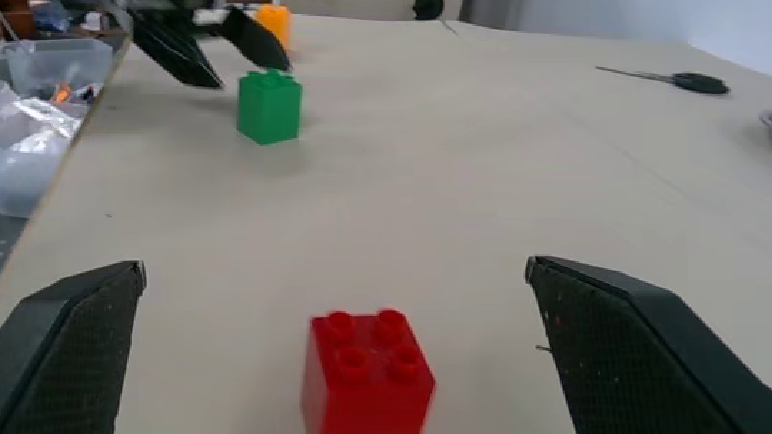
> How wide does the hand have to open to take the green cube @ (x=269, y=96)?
4 centimeters
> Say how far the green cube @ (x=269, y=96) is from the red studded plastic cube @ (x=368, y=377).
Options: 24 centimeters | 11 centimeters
24 centimeters
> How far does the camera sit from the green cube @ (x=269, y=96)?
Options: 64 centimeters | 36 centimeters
36 centimeters
